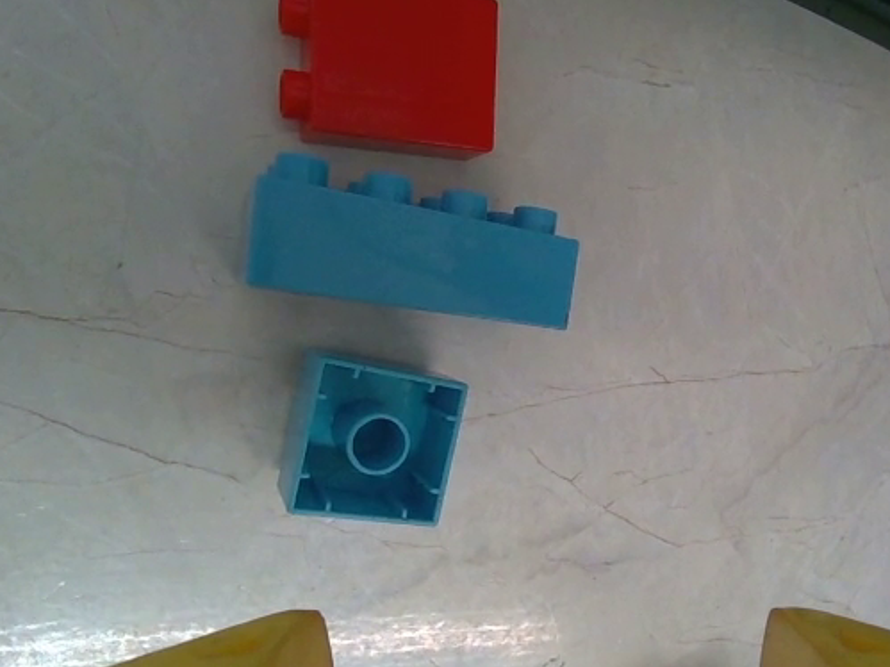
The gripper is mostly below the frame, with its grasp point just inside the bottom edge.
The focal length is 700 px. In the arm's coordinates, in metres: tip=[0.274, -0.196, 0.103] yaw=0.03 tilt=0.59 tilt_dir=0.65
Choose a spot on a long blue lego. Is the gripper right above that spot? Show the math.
Long blue lego: pixel (445, 255)
Going straight down, the gripper lands at: (402, 520)
Error right in the image ≈ 0.007 m
Error up in the image ≈ 0.054 m
Image right, in the arm's axes = (cos(yaw), sin(yaw)) = (cos(0.03), sin(0.03)) = (1.000, 0.030)
Image up, in the arm's axes = (-sin(yaw), cos(yaw)) = (-0.030, 1.000)
Move = error right × image right + error up × image up = 0.007 × (1.000, 0.030) + 0.054 × (-0.030, 1.000) = (0.005, 0.054) m
New position = tip + move = (0.274, -0.196) + (0.005, 0.054) = (0.279, -0.142) m
Distance to move = √(0.005² + 0.054²) = 0.054 m
Lined up (within 0.02 m)? 0.054 ≥ 0.02, so no
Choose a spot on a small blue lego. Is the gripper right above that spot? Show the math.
Small blue lego: pixel (373, 427)
Going straight down, the gripper lands at: (402, 520)
Error right in the image ≈ -0.003 m
Error up in the image ≈ 0.019 m
Image right, in the arm's axes = (cos(yaw), sin(yaw)) = (cos(0.03), sin(0.03)) = (1.000, 0.030)
Image up, in the arm's axes = (-sin(yaw), cos(yaw)) = (-0.030, 1.000)
Move = error right × image right + error up × image up = -0.003 × (1.000, 0.030) + 0.019 × (-0.030, 1.000) = (-0.004, 0.019) m
New position = tip + move = (0.274, -0.196) + (-0.004, 0.019) = (0.270, -0.177) m
Distance to move = √((-0.004)² + 0.019²) = 0.019 m
Lined up (within 0.02 m)? 0.019 < 0.02, so yes
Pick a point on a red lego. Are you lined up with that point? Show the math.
Red lego: pixel (400, 52)
Going straight down, the gripper lands at: (402, 520)
Error right in the image ≈ 0.004 m
Error up in the image ≈ 0.095 m
Image right, in the arm's axes = (cos(yaw), sin(yaw)) = (cos(0.03), sin(0.03)) = (1.000, 0.030)
Image up, in the arm's axes = (-sin(yaw), cos(yaw)) = (-0.030, 1.000)
Move = error right × image right + error up × image up = 0.004 × (1.000, 0.030) + 0.095 × (-0.030, 1.000) = (0.001, 0.095) m
New position = tip + move = (0.274, -0.196) + (0.001, 0.095) = (0.275, -0.101) m
Distance to move = √(0.001² + 0.095²) = 0.095 m
Lined up (within 0.02 m)? 0.095 ≥ 0.02, so no
